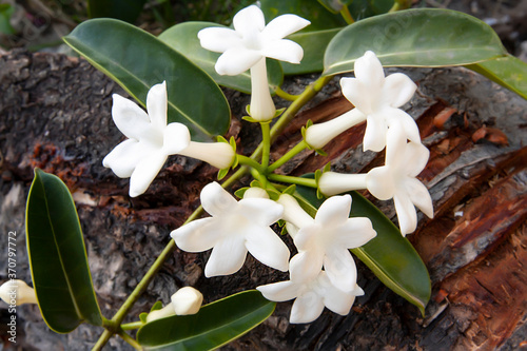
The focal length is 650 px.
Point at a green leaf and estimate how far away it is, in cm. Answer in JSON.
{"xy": [414, 40], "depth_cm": 26.6}
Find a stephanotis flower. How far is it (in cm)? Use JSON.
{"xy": [155, 141], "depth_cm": 23.2}
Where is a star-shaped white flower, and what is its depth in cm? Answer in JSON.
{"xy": [234, 232], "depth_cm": 22.2}
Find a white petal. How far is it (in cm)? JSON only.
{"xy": [157, 105], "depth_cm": 22.3}
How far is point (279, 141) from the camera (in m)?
0.29
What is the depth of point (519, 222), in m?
0.28
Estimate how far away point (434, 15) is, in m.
0.26
